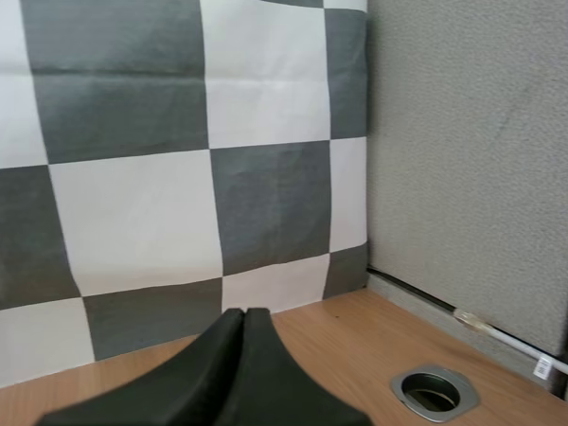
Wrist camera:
distant one of the point at x=265, y=343, the point at x=268, y=246:
the point at x=268, y=246
nearer item, the point at x=523, y=164 vs the point at x=443, y=279:
the point at x=523, y=164
the point at x=188, y=304 depth (from camera):
45.8 cm
straight-line distance the point at x=448, y=219 to the point at x=188, y=304:
33.7 cm
the point at x=268, y=246 ↔ the point at x=265, y=343 distance:
38.9 cm
straight-line distance the point at x=245, y=153 to the point at x=523, y=164:
29.3 cm
the point at x=448, y=219 depth from viewpoint:
44.2 cm
measured depth of the point at x=245, y=153:
43.6 cm
